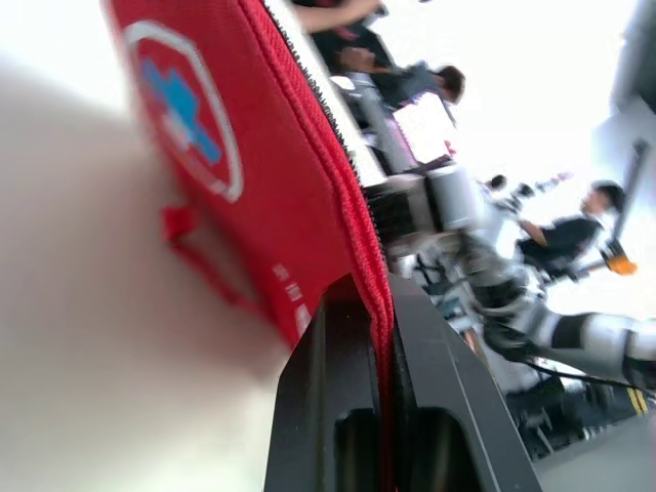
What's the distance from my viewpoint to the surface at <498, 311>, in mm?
407 mm
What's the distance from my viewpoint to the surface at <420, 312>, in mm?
68 mm
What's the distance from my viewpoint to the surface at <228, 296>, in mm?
231 mm
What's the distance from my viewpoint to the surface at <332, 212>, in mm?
69 mm
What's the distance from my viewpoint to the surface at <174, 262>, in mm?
210 mm
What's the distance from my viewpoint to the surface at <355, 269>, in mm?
67 mm
